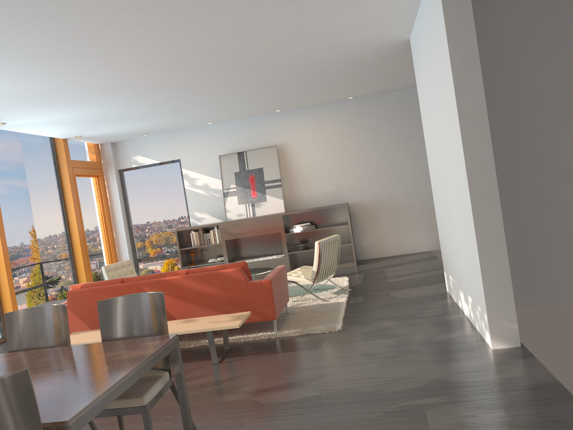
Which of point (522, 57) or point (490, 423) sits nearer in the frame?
point (490, 423)

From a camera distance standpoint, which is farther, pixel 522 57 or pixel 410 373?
pixel 522 57

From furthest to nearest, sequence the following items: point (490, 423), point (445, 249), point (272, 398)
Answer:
point (445, 249), point (272, 398), point (490, 423)

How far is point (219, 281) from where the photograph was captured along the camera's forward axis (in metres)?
5.23

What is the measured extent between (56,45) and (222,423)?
358 centimetres

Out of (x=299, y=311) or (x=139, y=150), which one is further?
(x=139, y=150)

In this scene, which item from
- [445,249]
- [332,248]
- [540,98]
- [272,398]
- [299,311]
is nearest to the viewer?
[272,398]

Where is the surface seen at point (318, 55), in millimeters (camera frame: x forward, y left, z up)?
(6230, -404, 1944)

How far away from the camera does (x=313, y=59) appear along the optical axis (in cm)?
637

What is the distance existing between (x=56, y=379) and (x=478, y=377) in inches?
107

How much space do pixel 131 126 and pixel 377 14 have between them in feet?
17.9

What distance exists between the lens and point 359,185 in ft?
31.9

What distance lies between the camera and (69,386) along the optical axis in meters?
2.42

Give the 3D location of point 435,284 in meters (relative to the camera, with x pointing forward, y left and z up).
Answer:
(6.61, -1.98, -0.99)

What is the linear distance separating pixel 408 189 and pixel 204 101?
14.0ft

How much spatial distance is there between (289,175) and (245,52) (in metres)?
4.49

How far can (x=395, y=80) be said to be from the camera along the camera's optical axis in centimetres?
856

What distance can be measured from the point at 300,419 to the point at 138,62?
13.2 ft

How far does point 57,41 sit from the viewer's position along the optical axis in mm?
4442

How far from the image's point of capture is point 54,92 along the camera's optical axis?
6044 mm

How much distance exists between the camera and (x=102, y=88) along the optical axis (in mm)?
6174

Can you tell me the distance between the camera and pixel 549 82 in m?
4.77

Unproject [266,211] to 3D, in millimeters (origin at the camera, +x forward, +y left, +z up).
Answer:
(9687, 388, -14)
